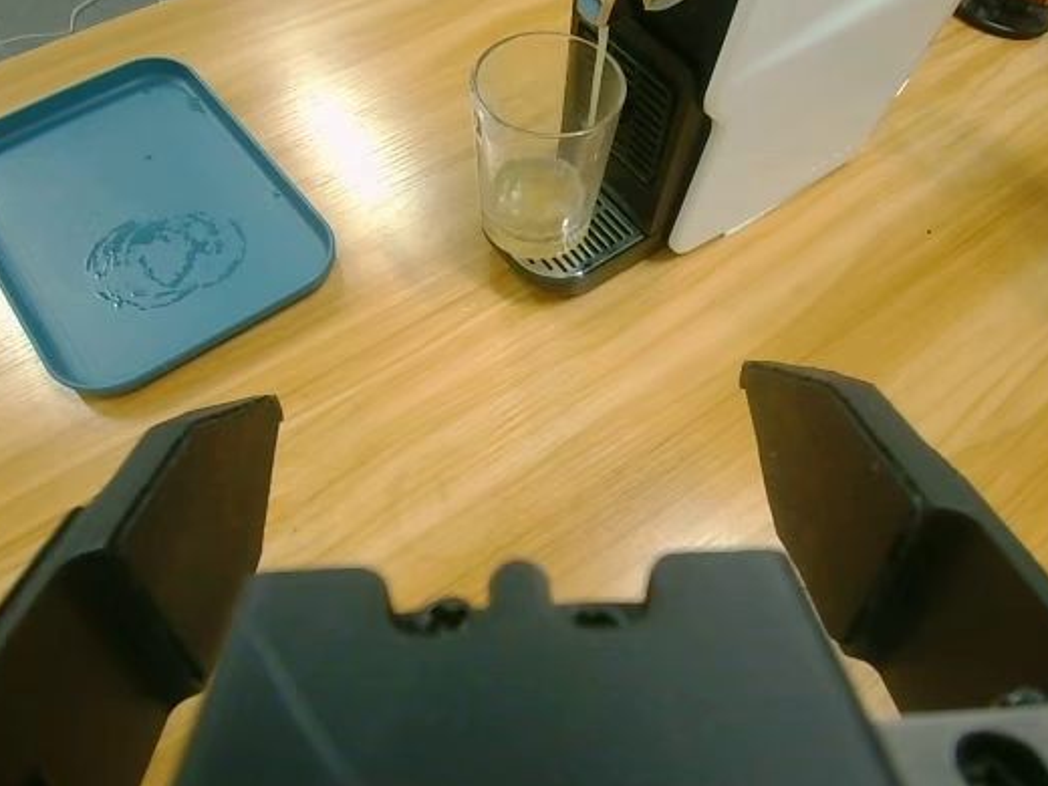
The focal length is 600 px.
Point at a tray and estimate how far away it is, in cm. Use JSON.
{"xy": [129, 222], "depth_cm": 36.9}
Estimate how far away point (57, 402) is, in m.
0.319
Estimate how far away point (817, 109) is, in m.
0.325
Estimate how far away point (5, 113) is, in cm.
38.5
